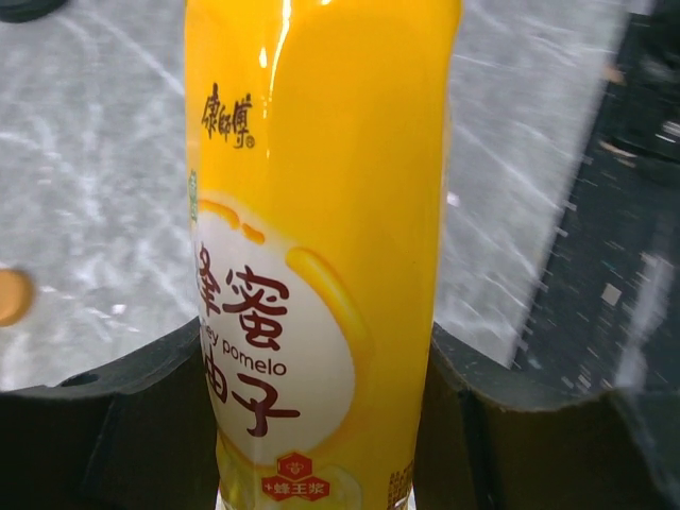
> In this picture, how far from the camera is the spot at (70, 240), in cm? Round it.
It's about 30 centimetres away.
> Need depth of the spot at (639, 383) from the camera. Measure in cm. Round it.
The depth is 25 centimetres.
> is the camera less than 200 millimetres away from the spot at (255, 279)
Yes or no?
Yes
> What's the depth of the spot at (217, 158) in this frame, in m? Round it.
About 0.06 metres.
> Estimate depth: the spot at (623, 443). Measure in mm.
Approximately 36 millimetres.
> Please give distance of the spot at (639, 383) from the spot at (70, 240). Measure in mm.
I get 394 millimetres.
